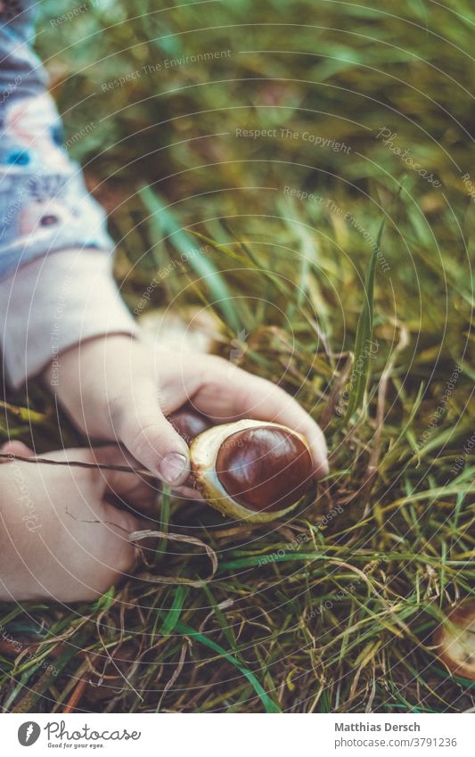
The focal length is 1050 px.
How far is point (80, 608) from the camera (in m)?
0.363
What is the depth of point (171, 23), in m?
0.410
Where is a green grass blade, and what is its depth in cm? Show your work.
Pixel: (364, 336)
Edge pixels: (346, 422), (383, 218)
Apparent size = √((383 − 346)² + (422 − 218)²) = 207 px
Physical size ≈ 7.4 cm
Distance = focal length × physical size / apparent size = 1050 × 7.4 / 207 = 37.5 cm
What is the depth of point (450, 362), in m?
0.388
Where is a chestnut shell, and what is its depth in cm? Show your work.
Pixel: (215, 484)
Edge pixels: (191, 445), (299, 500)
Apparent size = √((299 − 191)² + (500 − 445)²) = 121 px
Physical size ≈ 4.0 cm
Distance = focal length × physical size / apparent size = 1050 × 4.0 / 121 = 34.7 cm
